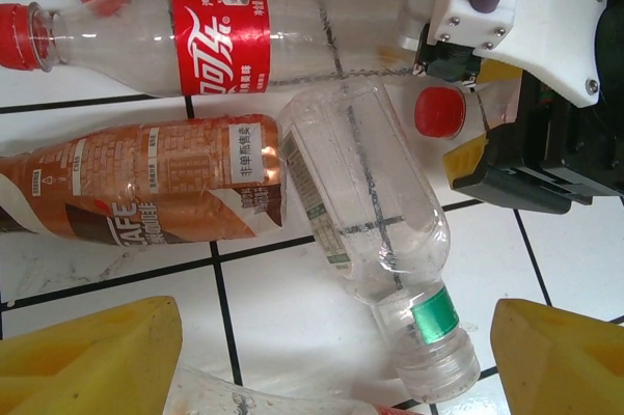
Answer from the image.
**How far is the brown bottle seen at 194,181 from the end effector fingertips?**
approximately 0.101 m

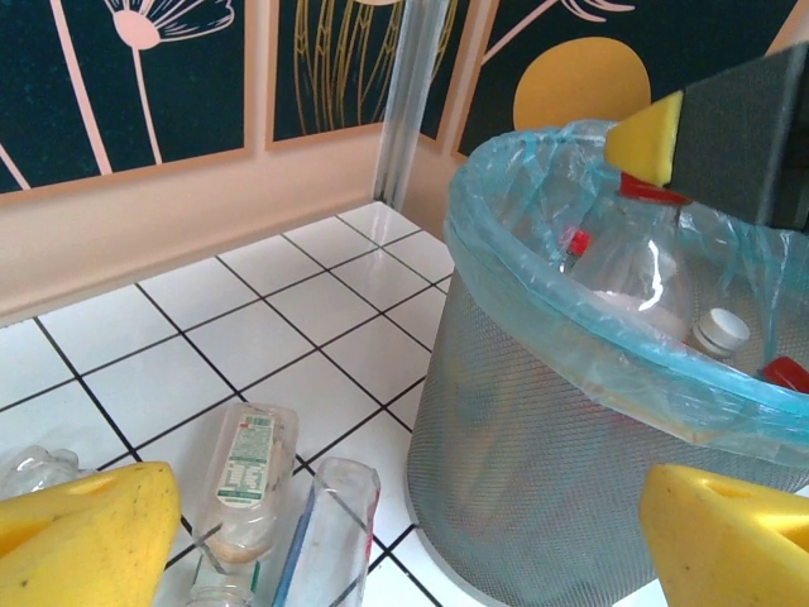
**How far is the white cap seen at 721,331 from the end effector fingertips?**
approximately 0.330 m

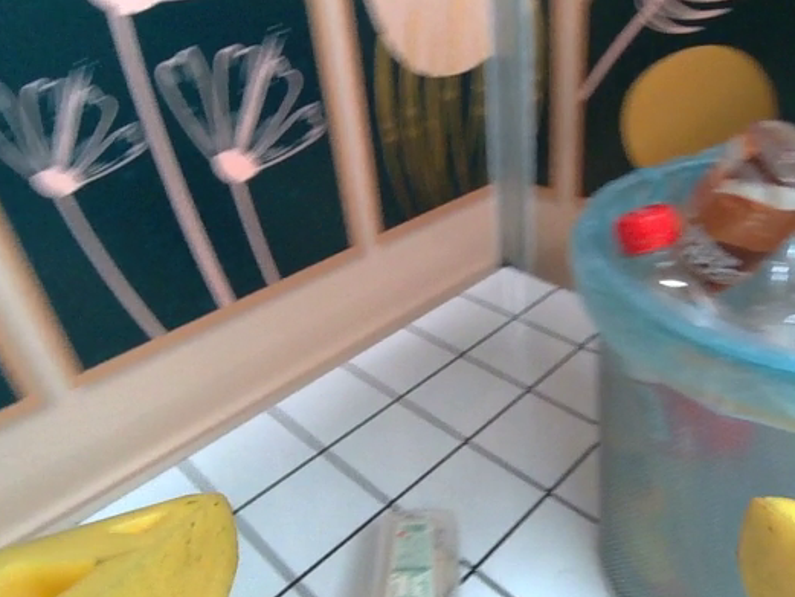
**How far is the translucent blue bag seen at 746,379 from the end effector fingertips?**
approximately 0.172 m

